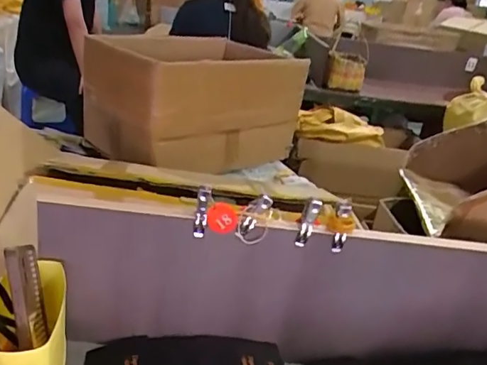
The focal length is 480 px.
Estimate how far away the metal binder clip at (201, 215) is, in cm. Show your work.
Opposite edges: (206, 186), (200, 238)
True size: about 6.0 cm
Apparent size = sqrt((206 - 200)^2 + (238 - 186)^2) = 52 px
Depth = focal length * true size / apparent size = 480 * 6.0 / 52 = 55.4 cm
